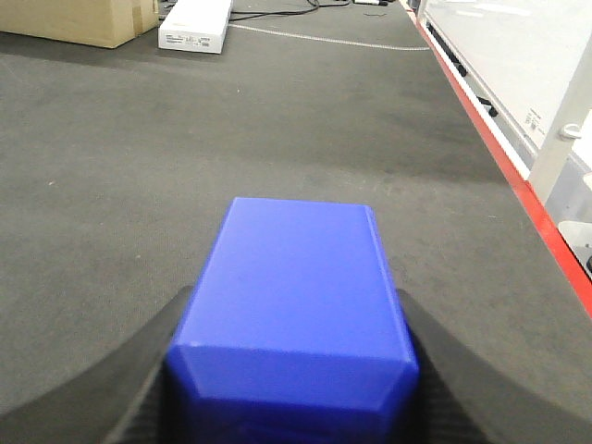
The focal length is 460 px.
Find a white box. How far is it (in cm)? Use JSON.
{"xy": [194, 27], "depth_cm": 106.5}
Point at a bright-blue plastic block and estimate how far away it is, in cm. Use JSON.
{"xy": [290, 351], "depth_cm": 8.3}
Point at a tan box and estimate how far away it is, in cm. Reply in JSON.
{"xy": [105, 23], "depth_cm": 98.3}
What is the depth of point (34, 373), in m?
0.353
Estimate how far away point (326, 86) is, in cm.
97.4
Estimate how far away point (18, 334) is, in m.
0.380
